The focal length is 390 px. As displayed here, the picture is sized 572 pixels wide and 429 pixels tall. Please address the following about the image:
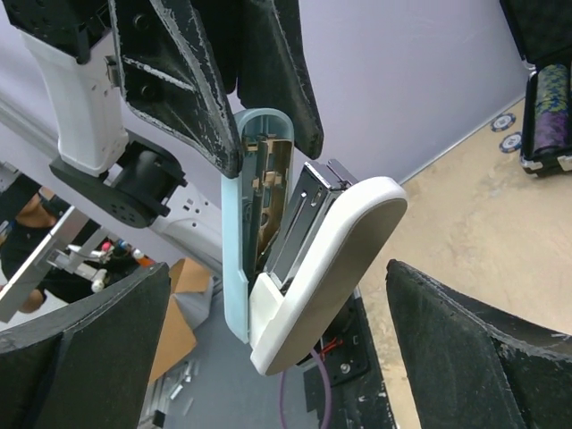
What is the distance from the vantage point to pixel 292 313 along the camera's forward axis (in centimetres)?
13.3

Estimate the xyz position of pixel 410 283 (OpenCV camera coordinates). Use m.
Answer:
(0.039, 0.022, 0.121)

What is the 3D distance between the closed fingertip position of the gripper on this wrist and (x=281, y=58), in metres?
0.090

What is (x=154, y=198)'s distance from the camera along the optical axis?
18.09 inches

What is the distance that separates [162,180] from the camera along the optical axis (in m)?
0.471

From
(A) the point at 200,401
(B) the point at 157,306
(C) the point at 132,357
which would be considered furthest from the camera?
(A) the point at 200,401

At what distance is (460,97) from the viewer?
0.704 metres

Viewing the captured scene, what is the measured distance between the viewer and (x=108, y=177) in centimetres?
46.7

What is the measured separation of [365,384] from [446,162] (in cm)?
40.9

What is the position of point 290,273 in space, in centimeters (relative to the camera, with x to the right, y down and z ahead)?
(0.2, 2.1, 13.9)

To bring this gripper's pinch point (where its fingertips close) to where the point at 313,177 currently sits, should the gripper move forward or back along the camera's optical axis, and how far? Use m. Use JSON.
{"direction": "back", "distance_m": 0.018}

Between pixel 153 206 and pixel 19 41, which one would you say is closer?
pixel 153 206

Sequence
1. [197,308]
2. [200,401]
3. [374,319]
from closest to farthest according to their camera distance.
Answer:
[374,319]
[200,401]
[197,308]

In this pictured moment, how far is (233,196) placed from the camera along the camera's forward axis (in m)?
0.153

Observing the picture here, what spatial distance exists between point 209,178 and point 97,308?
0.710 m

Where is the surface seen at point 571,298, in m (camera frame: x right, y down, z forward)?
(0.306, 0.091, 0.417)

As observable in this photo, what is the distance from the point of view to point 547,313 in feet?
1.394

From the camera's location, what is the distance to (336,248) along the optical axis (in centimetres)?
11.6

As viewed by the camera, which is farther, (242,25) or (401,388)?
(401,388)

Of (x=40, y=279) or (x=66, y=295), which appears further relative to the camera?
(x=66, y=295)

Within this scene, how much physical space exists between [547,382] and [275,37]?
14.2 centimetres

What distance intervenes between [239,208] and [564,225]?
0.480 meters

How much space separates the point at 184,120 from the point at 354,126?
60.2 cm

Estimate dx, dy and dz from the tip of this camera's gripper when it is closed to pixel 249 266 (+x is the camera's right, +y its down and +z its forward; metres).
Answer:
(-0.010, -0.007, 0.010)

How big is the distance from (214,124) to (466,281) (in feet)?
1.567

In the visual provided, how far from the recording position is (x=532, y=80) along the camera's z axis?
61.2cm

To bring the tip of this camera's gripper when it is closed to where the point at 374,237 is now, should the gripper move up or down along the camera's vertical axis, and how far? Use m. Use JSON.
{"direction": "up", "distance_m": 0.021}
